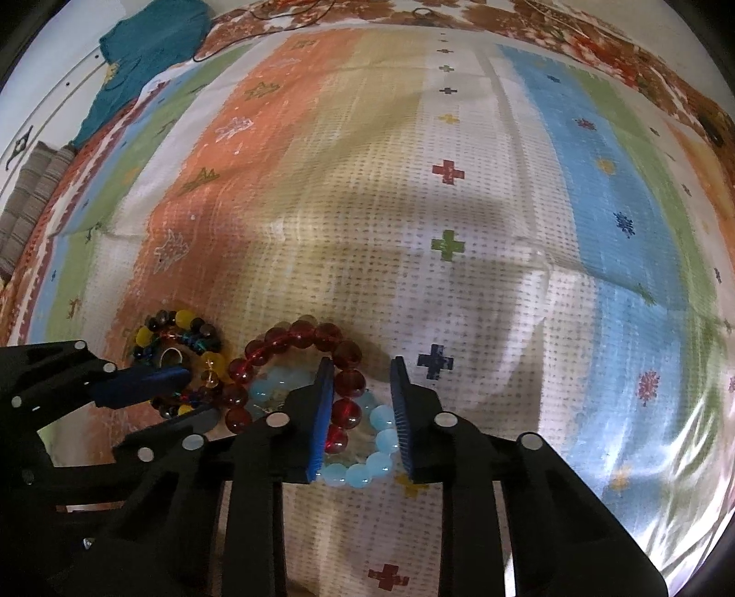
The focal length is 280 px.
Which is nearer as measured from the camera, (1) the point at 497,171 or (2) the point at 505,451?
(2) the point at 505,451

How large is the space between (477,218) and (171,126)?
1.174 feet

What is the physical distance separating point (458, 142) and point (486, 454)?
0.183 m

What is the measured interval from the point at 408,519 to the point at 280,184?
0.203 metres

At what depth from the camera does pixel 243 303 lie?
0.481 feet

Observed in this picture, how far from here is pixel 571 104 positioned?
0.186 m

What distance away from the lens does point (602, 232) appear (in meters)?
0.133

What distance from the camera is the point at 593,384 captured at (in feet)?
0.344

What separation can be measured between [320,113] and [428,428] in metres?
0.234

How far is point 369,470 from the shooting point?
109 millimetres

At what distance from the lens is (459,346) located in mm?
123

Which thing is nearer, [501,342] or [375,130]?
[501,342]

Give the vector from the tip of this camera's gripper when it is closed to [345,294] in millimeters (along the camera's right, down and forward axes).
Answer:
(-11, -39, 9)

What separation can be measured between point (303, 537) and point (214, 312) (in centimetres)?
13.5

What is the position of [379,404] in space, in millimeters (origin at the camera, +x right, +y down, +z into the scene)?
(6, 46, 120)

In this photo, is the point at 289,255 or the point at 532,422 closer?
the point at 532,422

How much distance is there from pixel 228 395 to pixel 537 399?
147 mm

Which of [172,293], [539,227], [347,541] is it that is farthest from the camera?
[172,293]

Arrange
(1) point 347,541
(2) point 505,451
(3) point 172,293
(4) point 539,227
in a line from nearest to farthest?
1. (2) point 505,451
2. (1) point 347,541
3. (4) point 539,227
4. (3) point 172,293

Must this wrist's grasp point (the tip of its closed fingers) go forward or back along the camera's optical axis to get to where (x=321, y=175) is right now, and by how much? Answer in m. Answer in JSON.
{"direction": "forward", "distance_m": 0.037}

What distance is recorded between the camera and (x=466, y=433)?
7.2 cm

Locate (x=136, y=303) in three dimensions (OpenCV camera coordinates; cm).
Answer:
(-17.0, 0.2, 15.8)

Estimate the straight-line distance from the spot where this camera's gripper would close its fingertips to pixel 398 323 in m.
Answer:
0.029

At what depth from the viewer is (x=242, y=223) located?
0.163m

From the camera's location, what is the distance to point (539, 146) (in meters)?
0.160

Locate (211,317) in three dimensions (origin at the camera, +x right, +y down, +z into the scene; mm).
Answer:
(-91, 10, 148)

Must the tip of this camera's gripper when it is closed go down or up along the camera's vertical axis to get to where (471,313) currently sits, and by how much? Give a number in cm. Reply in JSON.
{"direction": "up", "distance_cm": 3.0}
